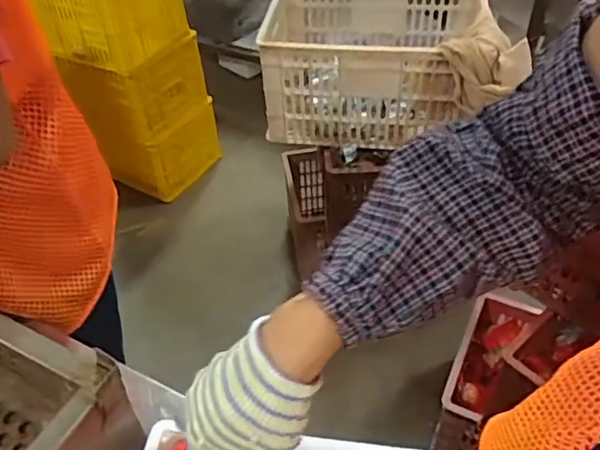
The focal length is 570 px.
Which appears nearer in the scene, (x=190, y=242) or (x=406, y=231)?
(x=406, y=231)

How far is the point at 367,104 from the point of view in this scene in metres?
1.251

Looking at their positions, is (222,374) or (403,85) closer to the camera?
(222,374)

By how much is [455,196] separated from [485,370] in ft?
3.004

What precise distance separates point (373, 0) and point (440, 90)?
12.25 inches

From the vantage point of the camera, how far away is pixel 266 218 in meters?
1.893

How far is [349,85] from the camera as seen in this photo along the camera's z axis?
47.12 inches

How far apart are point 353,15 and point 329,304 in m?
1.157

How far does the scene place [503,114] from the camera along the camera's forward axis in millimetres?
363

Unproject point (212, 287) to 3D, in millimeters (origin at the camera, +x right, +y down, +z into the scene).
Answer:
(-269, 193, 1771)

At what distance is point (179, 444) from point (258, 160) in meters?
1.552

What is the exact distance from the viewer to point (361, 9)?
135.1 centimetres

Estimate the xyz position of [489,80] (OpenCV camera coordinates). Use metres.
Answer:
(0.356, -0.272, 1.075)

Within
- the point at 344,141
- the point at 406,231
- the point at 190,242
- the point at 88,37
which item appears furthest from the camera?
the point at 190,242

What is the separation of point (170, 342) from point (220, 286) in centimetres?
23.1

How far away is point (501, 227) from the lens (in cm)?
36.2

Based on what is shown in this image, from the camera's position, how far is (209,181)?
193.1cm

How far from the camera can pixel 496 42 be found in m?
1.074

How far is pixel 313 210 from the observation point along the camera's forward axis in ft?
6.148

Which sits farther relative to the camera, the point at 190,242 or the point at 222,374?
the point at 190,242

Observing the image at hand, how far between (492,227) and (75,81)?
1.470 metres

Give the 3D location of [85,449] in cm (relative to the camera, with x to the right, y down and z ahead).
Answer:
(-15.5, 16.2, 41.4)

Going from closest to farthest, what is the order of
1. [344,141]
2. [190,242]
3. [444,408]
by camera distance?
[444,408] → [344,141] → [190,242]
